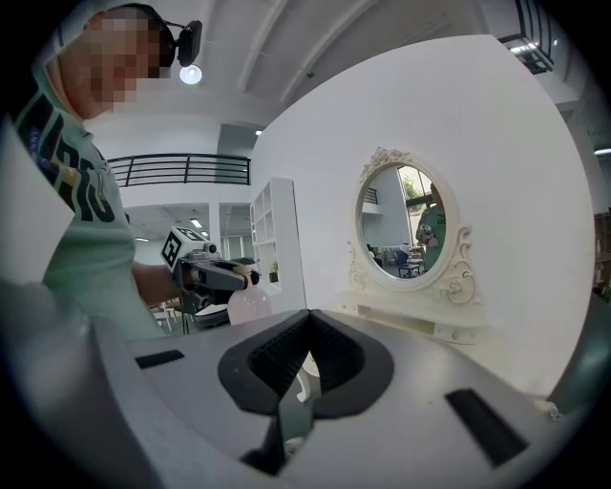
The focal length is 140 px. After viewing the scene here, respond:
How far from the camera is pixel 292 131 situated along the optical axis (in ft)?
4.873

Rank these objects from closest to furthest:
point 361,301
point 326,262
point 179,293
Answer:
1. point 179,293
2. point 361,301
3. point 326,262

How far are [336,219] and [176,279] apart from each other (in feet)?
3.089

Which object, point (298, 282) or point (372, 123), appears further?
point (298, 282)

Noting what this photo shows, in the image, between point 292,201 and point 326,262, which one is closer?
point 326,262

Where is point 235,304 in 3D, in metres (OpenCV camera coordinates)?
(-0.118, 0.102, 0.210)

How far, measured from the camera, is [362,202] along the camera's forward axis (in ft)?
2.678

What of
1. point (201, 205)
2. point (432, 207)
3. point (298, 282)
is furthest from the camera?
point (201, 205)

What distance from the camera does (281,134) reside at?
1775mm

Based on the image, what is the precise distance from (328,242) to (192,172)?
156.78 inches

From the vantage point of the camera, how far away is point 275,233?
1360mm

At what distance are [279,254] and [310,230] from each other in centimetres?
38.1

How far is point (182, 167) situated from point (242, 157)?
5.314 feet

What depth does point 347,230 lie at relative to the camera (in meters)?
0.915

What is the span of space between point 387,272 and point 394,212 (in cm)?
32.3

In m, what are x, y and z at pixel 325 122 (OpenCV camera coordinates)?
(0.144, -0.988, 0.996)

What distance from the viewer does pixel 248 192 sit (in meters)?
3.480

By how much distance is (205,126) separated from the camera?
3144 mm

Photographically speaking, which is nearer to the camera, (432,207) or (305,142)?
(432,207)

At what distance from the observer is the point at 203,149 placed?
10.328ft

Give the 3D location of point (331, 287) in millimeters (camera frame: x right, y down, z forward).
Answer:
(186, 350, 1077)

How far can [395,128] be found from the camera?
53.5cm

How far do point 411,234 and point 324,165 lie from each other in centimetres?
82.3
